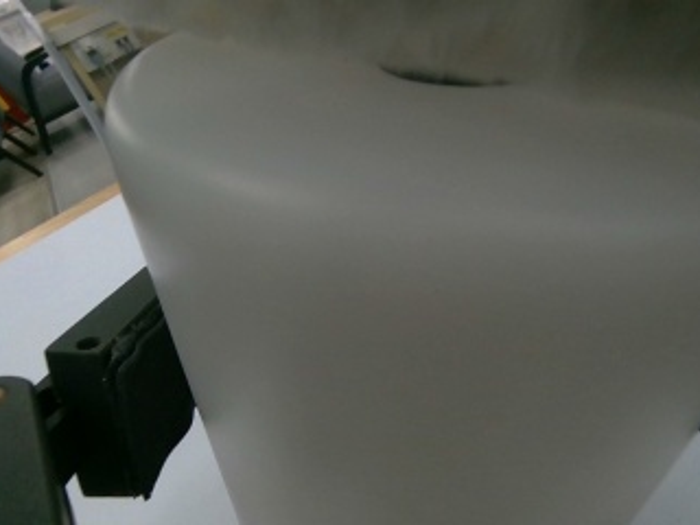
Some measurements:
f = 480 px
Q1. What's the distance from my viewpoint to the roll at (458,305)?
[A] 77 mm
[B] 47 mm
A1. [B] 47 mm

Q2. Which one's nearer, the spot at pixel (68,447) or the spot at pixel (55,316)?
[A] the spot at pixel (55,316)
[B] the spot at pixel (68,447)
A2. [B] the spot at pixel (68,447)

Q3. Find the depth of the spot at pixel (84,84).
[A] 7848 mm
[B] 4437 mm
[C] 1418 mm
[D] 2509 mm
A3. [C] 1418 mm

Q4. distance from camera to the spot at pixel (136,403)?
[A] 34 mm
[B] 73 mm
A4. [B] 73 mm

